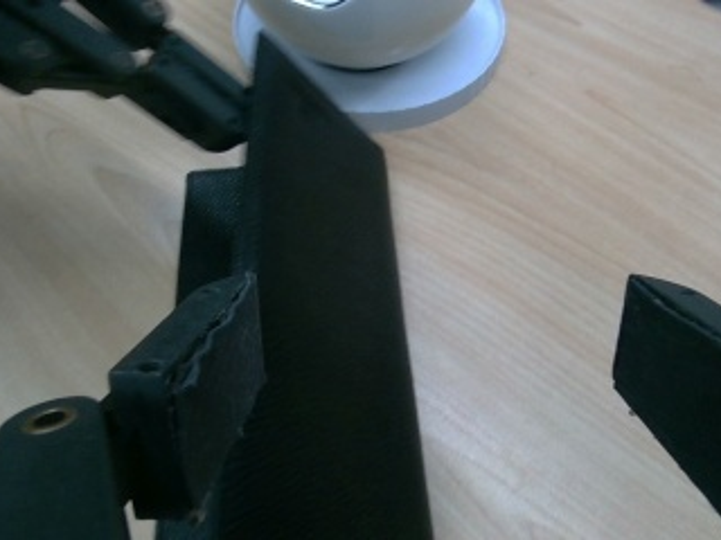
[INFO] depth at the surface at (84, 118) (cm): 28.9
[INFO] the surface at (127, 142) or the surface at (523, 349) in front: surface at (523, 349)
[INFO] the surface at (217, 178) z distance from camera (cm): 24.6
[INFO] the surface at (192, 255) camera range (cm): 23.1
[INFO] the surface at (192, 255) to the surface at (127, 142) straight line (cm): 9.4
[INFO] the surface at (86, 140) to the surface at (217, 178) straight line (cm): 9.1
